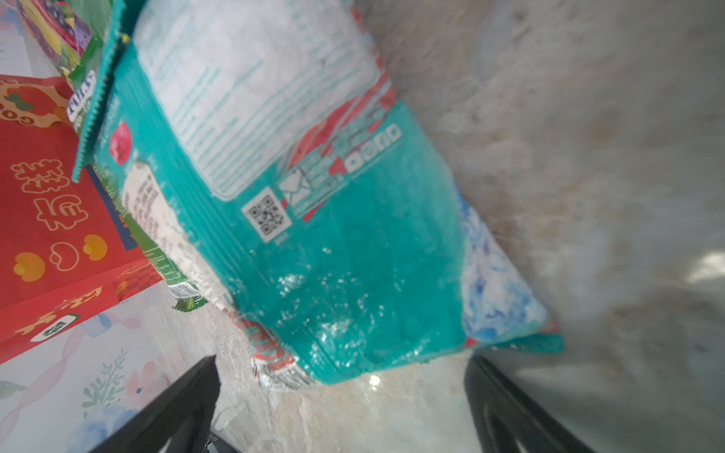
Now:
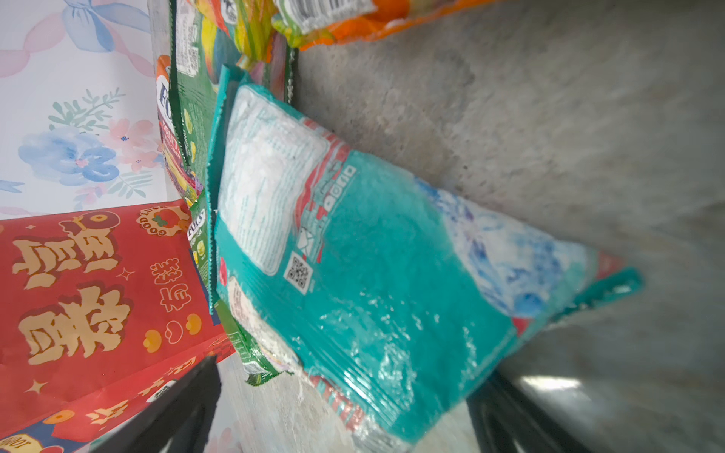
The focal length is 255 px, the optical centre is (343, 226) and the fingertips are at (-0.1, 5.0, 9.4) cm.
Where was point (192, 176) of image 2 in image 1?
[69, 27]
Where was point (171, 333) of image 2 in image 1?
[60, 257]
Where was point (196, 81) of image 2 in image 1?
out of view
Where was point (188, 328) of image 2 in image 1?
[87, 253]
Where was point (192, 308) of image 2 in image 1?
[90, 227]
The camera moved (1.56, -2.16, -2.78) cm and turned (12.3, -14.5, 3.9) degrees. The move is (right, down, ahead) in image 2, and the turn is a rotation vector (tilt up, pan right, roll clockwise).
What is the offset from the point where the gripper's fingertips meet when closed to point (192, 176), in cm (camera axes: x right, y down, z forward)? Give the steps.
Same point in image 1: (69, 27)
Lens distortion: small, but non-square pixels can throw off triangulation
Estimated depth ≈ 27.2 cm
Right of the camera ≈ -16.1 cm
Down from the camera ≈ -5.0 cm
From the fingertips = (right, down, depth) - fingertips = (-16.1, -5.0, 27.2) - (-0.1, 5.0, 9.4) = (-16.0, -10.0, 17.8) cm
Is that point where the fingertips would close? no
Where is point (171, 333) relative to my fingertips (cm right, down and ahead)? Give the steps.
Same point in image 1: (60, 257)
Lens distortion: small, but non-square pixels can throw off triangulation
Estimated depth ≈ 27.5 cm
Right of the camera ≈ -18.5 cm
Down from the camera ≈ 10.8 cm
From the fingertips = (right, down, depth) - fingertips = (-18.5, 10.8, 27.5) - (-0.1, 5.0, 9.4) = (-18.4, 5.8, 18.1) cm
Is that point where the fingertips would close? no
